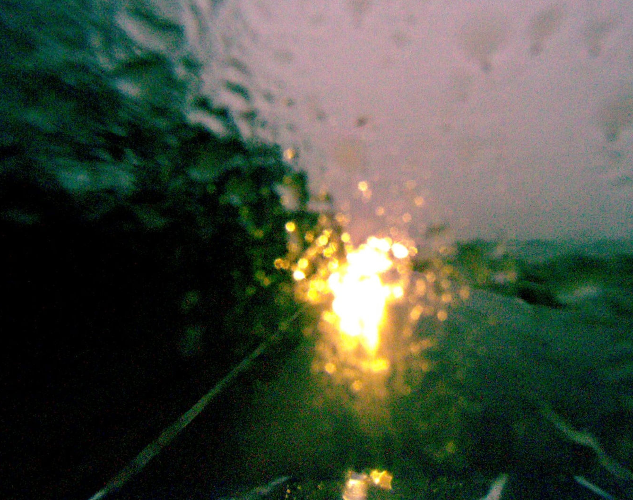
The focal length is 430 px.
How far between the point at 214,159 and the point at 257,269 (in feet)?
45.6

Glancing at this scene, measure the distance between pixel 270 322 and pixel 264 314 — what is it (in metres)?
2.66

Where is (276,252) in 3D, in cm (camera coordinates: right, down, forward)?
(-400, 31, 4510)

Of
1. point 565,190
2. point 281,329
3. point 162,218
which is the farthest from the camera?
point 162,218

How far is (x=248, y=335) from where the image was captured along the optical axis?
32.6ft

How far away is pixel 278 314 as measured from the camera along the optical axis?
1340 centimetres

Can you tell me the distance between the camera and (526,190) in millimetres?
2393

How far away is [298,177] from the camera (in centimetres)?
3582

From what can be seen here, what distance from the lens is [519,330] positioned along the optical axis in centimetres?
899

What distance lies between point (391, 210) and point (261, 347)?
5909 millimetres

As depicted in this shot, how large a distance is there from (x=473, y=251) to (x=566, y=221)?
2.10 ft

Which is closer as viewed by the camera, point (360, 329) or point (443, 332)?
point (443, 332)

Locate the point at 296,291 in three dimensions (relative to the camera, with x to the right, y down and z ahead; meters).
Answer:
(-0.96, 2.17, 22.39)

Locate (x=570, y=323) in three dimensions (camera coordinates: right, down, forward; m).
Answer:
(6.29, 1.81, 10.02)

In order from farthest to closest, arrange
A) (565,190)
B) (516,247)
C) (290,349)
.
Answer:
(290,349), (516,247), (565,190)

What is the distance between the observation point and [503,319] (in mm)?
10557

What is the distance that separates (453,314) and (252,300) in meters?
10.2

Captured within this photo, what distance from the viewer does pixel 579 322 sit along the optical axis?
10064mm

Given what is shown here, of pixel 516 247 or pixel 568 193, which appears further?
pixel 516 247

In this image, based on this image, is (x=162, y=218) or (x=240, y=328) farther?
(x=162, y=218)

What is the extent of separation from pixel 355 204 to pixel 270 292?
68.6 feet

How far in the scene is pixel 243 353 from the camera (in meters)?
8.00

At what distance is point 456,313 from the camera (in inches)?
458
